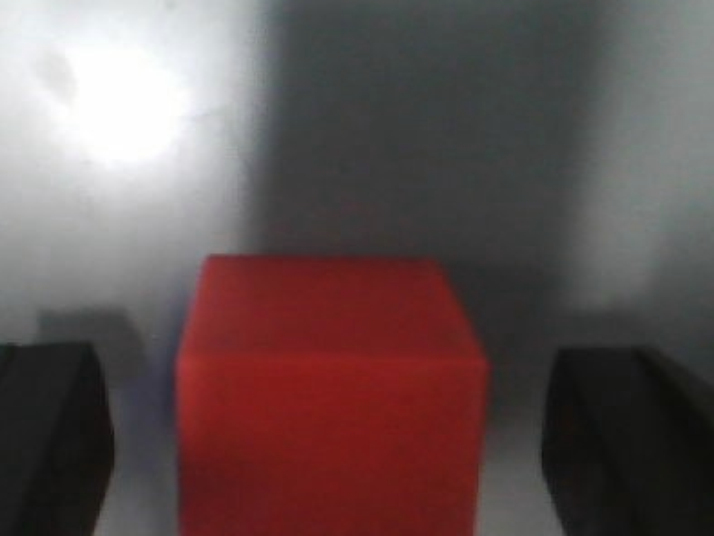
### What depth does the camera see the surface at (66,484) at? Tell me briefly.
Looks like 4.3 inches.

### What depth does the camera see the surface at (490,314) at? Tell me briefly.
Looks like 5.7 inches.

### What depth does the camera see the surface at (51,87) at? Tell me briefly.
Looks like 5.1 inches.

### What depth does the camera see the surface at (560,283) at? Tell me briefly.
Looks like 5.6 inches.

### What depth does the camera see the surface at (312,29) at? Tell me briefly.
Looks like 5.1 inches.

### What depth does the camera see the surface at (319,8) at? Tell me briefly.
Looks like 5.0 inches.

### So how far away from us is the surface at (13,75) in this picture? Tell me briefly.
That's 5.1 inches.

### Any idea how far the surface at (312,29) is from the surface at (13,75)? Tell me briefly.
Estimated: 1.8 inches.

